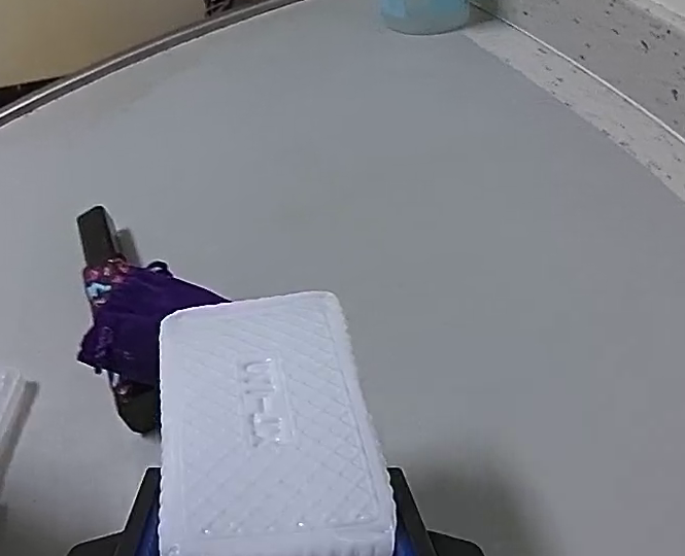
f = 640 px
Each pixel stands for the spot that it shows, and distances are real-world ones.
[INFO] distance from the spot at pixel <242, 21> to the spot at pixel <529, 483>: 41.1 cm
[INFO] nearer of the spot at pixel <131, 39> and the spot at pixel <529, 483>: the spot at pixel <529, 483>
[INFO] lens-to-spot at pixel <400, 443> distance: 21.4 cm
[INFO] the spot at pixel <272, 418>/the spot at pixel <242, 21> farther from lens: the spot at pixel <242, 21>
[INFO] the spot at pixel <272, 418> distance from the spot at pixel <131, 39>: 47.9 cm
